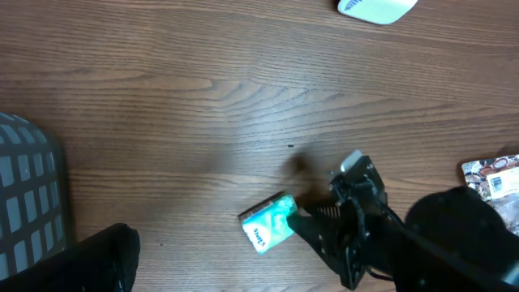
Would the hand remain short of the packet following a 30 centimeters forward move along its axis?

no

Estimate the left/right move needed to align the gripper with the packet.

right 0.9 centimeters

